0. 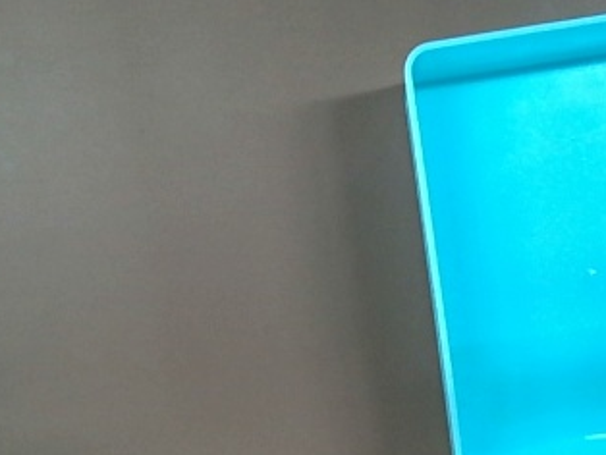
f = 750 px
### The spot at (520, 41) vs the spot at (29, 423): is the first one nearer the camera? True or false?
True

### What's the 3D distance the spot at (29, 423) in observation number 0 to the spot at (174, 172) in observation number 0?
Roughly 21.3 centimeters

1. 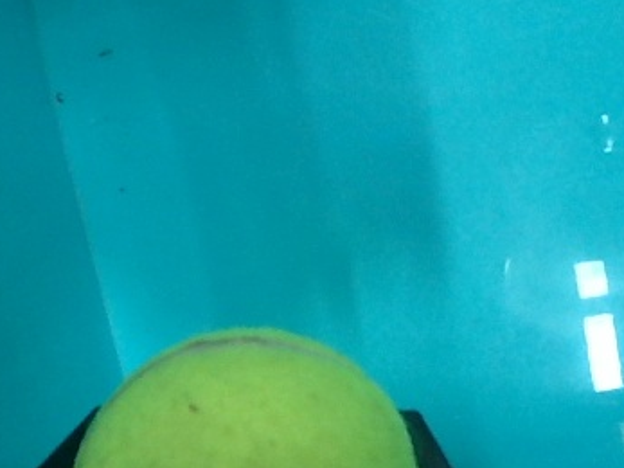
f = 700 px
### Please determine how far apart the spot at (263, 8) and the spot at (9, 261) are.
Roughly 9.7 centimeters

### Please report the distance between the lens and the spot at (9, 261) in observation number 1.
Roughly 17.1 centimeters

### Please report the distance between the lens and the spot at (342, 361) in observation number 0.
Roughly 53.1 centimeters

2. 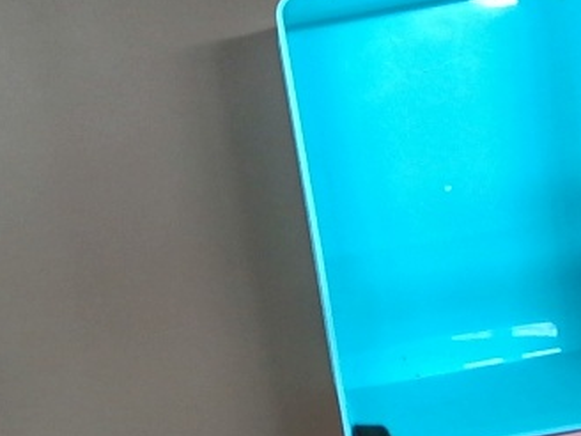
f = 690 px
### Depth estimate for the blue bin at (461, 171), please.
Roughly 57.0 centimeters

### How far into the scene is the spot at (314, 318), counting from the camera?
Roughly 57.1 centimeters

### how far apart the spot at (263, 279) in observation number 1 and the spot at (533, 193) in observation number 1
Roughly 8.3 centimeters

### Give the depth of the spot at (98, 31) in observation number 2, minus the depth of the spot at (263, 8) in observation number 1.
31.9 centimeters

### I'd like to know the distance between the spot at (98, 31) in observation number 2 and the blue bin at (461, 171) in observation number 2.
Roughly 30.9 centimeters

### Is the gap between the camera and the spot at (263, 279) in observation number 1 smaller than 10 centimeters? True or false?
False

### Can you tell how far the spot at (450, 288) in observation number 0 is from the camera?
Roughly 52.7 centimeters

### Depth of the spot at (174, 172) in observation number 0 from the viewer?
Roughly 52.4 centimeters

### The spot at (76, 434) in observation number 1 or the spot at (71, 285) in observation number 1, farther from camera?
The spot at (71, 285) in observation number 1

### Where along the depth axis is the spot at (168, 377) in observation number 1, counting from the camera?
Roughly 11.5 centimeters

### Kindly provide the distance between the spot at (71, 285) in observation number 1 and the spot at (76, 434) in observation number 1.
Roughly 6.6 centimeters

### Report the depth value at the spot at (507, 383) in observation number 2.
Roughly 56.4 centimeters

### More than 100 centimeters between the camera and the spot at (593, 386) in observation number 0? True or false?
False

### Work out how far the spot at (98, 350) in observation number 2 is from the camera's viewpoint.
Roughly 55.3 centimeters

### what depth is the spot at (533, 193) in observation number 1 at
Roughly 19.8 centimeters

